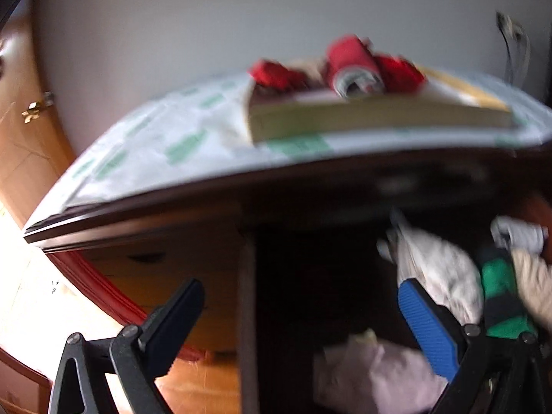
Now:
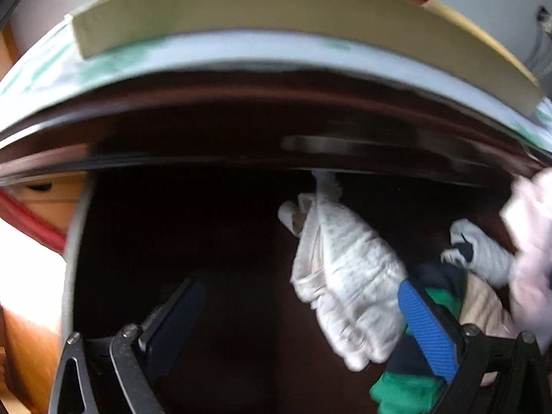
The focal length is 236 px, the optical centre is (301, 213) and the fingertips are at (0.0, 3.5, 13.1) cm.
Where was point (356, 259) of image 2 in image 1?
[438, 256]
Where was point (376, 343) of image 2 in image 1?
[467, 306]
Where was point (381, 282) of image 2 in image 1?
[457, 267]
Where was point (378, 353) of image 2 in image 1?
[471, 315]
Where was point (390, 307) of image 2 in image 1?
[469, 281]
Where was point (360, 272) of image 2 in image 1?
[443, 263]
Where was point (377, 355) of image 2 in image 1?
[470, 316]
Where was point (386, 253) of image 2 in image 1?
[455, 248]
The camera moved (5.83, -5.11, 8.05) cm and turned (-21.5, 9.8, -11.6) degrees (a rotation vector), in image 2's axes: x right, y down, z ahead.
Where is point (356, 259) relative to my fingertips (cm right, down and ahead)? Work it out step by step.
Same point in image 1: (438, 256)
Lens distortion: too large to triangulate
Depth ~ 17.3 cm
Right of the camera ~ 4.2 cm
Down from the camera ~ 3.5 cm
Offset = (right, down, depth) - fingertips = (4.2, 3.5, 17.3) - (0.0, 3.5, 13.1) = (4.2, 0.0, 4.2) cm
Is that point where the fingertips would close? no
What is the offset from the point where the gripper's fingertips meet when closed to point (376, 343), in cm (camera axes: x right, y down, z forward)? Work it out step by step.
Same point in image 1: (467, 306)
Lens distortion: too large to triangulate
Depth ~ 15.1 cm
Right of the camera ~ 5.7 cm
Down from the camera ~ 9.8 cm
Offset = (right, down, depth) - fingertips = (5.7, 9.8, 15.1) - (0.0, 3.5, 13.1) = (5.7, 6.3, 2.0) cm
Is that point where the fingertips would close? no
